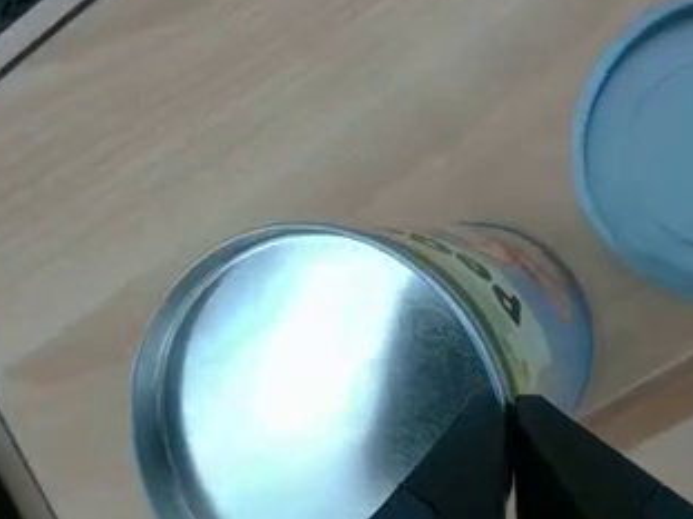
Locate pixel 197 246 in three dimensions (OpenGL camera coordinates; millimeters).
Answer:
(-48, 4, -246)

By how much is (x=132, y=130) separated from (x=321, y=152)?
68 mm

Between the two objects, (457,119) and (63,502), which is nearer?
(457,119)

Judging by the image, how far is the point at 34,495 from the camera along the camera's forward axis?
12.38 inches

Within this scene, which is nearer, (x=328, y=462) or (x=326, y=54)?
(x=328, y=462)

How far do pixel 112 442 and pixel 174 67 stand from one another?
12.8 cm

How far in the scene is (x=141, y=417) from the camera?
5.00 inches

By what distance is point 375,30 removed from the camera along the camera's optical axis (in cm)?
22.7

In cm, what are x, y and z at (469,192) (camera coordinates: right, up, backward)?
(3.7, 2.0, -21.6)

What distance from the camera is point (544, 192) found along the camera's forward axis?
0.685 ft

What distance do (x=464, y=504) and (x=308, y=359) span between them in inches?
2.20

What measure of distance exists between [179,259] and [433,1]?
0.380ft

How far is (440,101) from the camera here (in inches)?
8.66

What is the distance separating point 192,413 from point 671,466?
180 millimetres

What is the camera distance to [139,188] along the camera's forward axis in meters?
0.254

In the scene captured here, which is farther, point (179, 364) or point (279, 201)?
point (279, 201)

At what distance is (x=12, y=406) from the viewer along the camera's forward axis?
0.879 feet

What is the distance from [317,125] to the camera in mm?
233

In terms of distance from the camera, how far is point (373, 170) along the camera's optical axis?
227mm

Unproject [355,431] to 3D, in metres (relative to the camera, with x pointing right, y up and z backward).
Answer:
(0.002, -0.028, -0.118)

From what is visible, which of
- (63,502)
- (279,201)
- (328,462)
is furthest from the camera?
(63,502)

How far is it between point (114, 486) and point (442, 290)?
0.620 feet

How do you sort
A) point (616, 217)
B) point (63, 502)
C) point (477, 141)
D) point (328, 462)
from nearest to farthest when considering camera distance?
1. point (328, 462)
2. point (616, 217)
3. point (477, 141)
4. point (63, 502)
